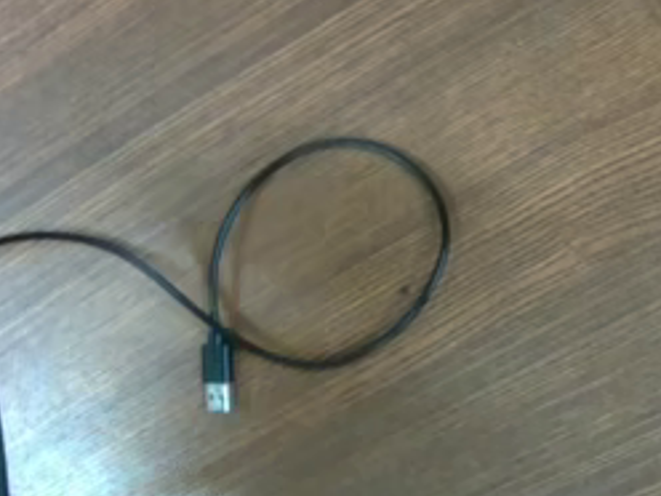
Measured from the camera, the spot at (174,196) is 40.4 centimeters away.
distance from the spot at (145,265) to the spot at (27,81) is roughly 10.5 centimeters
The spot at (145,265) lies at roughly 40.5 centimeters from the camera.
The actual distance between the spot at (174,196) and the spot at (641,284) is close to 20.7 centimeters.
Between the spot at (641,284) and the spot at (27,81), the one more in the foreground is the spot at (641,284).
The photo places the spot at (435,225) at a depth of 36.3 centimeters.
